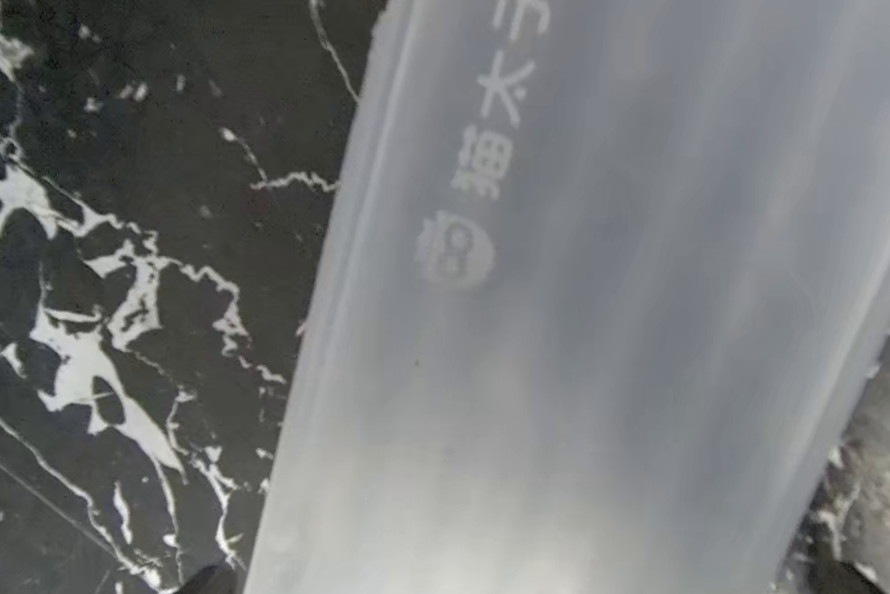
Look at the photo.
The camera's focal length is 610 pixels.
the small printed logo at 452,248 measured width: 14 mm
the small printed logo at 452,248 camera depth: 103 mm
